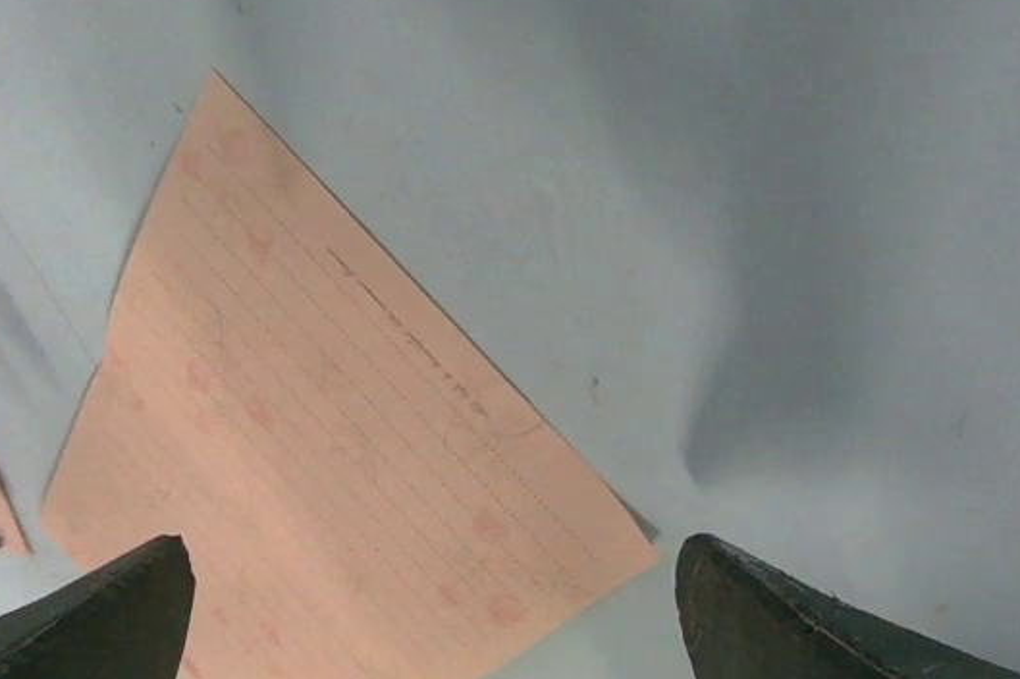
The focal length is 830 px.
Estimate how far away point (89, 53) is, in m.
0.192
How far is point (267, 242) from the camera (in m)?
0.188
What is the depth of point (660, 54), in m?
0.124
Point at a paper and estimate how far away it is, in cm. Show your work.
Pixel: (303, 429)
Opposite edges: (118, 294), (480, 675)
Size in the image = √((480 - 118)² + (675 - 294)²) = 526 px
True size ≈ 14.3 cm
Distance = focal length · true size / size in the image = 830 · 14.3 / 526 = 22.6 cm
